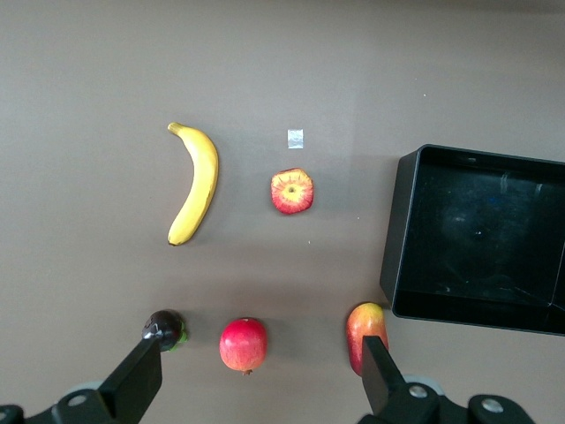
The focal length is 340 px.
> how much to move the arm left or right and up or down so it lines up with the apple at [291, 185]
Right 1.9 cm; up 7.7 cm
> Tell me how the hand must move, in its own frame, to be at the banana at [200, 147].
Left 11.8 cm; up 13.3 cm; forward 36.5 cm
> Looking at this photo, what's the depth of the apple at [291, 185]?
49.5 cm
